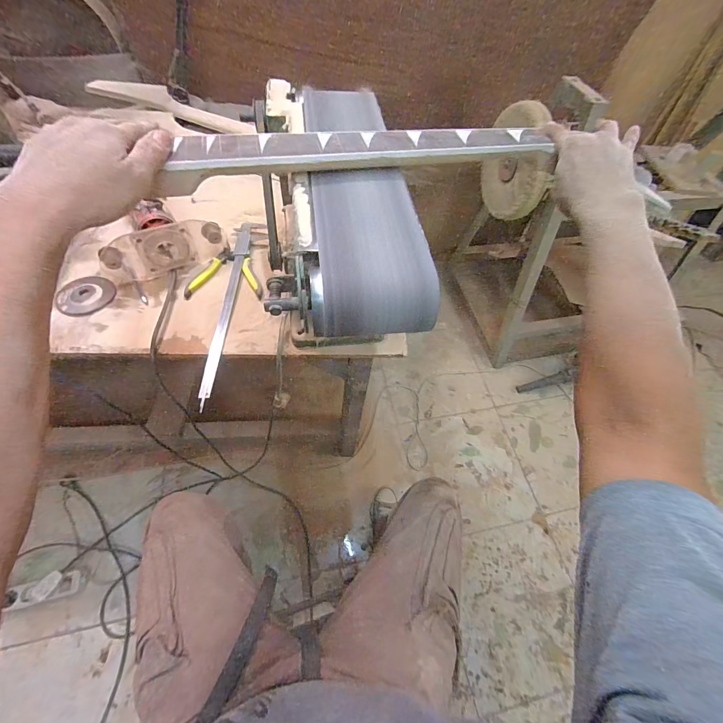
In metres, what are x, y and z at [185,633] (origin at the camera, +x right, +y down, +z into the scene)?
(-0.247, 0.382, 0.478)

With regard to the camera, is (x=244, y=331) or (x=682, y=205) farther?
(x=682, y=205)

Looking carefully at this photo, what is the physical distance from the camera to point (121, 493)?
3.542 feet

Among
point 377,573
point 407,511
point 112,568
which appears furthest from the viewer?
point 112,568

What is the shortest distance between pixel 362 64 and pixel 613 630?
4.056 ft

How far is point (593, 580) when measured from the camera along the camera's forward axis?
0.21 metres

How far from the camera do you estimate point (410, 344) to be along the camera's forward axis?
1.63 m

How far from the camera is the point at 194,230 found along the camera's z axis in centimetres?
60.9

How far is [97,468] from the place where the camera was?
3.527 ft

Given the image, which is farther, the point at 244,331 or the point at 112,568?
the point at 112,568

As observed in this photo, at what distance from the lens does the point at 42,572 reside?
3.127 feet

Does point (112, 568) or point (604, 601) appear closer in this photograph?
point (604, 601)

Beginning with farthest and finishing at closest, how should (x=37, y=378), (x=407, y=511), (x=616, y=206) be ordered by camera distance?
(x=407, y=511) > (x=616, y=206) > (x=37, y=378)

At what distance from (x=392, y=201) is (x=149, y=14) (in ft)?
3.15

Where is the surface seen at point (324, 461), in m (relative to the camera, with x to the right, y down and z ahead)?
(-0.130, 0.350, 1.186)

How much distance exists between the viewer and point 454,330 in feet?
5.36

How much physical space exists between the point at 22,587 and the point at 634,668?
1.36m

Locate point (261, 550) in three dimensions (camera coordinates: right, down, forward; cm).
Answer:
(-29.7, 56.0, 101.1)

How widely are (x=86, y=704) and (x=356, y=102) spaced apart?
4.530 ft

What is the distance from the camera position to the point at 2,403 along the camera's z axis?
220mm

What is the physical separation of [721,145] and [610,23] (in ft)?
1.97

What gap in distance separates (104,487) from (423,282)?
125.0 cm

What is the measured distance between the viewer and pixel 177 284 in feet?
1.99
